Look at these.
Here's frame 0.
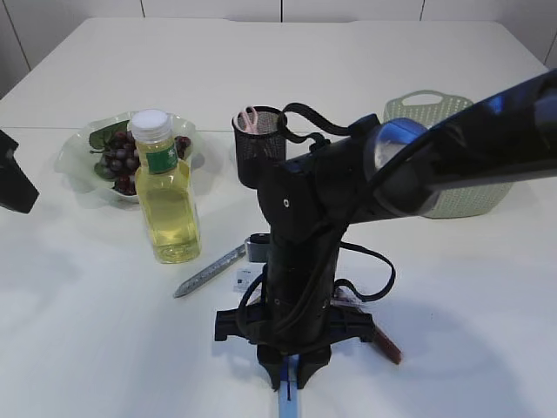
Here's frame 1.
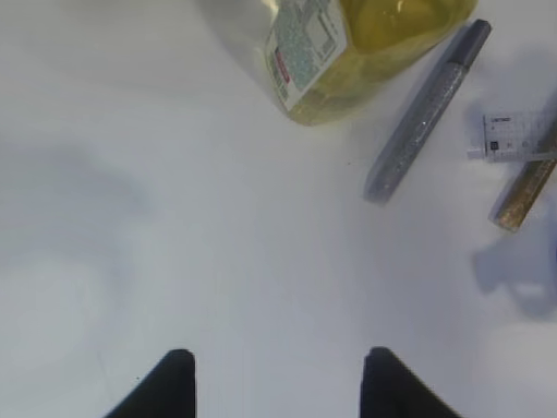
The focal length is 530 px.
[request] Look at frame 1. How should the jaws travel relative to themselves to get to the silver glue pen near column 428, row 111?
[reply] right: 0.093 m, up: 0.031 m and forward: 0.234 m
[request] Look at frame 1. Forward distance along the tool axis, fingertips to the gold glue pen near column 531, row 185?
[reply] 0.230 m
